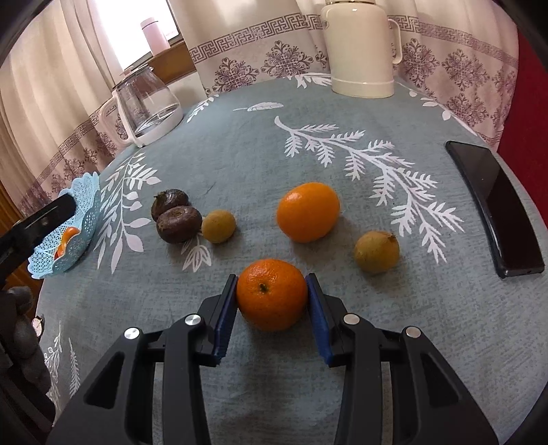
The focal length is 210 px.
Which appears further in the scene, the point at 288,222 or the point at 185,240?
the point at 185,240

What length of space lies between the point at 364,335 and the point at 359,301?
0.050 m

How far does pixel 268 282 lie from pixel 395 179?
143 millimetres

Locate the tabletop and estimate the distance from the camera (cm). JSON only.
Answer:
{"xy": [240, 137], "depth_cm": 27.4}

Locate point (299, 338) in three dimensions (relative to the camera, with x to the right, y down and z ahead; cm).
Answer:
(1.5, 6.4, 10.7)

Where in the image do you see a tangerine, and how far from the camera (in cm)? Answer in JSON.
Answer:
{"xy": [272, 294], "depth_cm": 9.6}

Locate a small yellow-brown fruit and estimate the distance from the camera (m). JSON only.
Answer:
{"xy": [377, 252], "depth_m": 0.108}

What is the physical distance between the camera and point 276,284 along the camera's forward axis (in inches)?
3.88

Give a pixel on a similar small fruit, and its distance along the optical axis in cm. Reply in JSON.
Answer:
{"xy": [218, 227], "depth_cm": 15.6}

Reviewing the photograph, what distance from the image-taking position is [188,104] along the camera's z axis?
0.586 metres

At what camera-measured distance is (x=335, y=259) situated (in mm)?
133

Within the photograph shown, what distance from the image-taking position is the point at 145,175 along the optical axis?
29.8 centimetres

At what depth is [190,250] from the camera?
172 millimetres

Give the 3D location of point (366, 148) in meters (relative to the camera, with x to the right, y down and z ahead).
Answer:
(0.100, -0.082, 0.196)

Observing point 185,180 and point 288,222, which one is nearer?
point 288,222

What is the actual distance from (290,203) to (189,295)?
0.324 ft

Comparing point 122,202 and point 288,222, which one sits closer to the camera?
point 288,222

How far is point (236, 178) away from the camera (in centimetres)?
21.6

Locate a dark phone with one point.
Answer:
[493,205]

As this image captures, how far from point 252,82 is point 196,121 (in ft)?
0.828

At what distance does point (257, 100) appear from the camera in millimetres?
363

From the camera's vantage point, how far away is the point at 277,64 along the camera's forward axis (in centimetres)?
46.3
